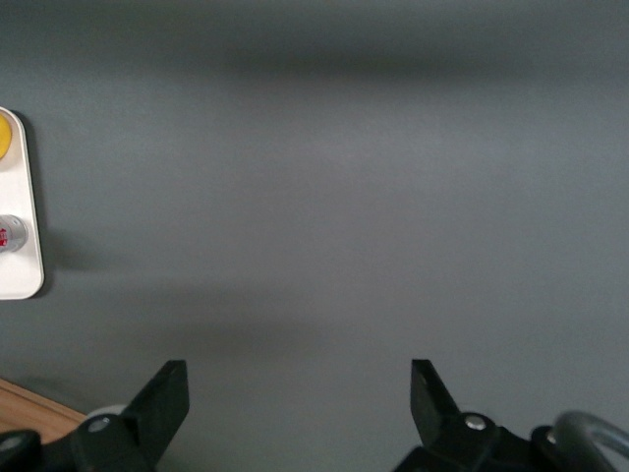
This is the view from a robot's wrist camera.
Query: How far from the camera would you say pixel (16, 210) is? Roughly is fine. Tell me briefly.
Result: 21 inches, roughly.
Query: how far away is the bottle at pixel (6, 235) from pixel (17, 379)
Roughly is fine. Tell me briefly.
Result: Around 9 inches, point to point.
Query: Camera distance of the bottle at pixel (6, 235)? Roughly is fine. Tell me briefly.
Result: 20 inches from the camera.
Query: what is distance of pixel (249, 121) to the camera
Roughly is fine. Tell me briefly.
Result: The camera is 20 inches from pixel (249, 121).
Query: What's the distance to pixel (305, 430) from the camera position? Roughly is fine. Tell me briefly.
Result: Around 22 inches.
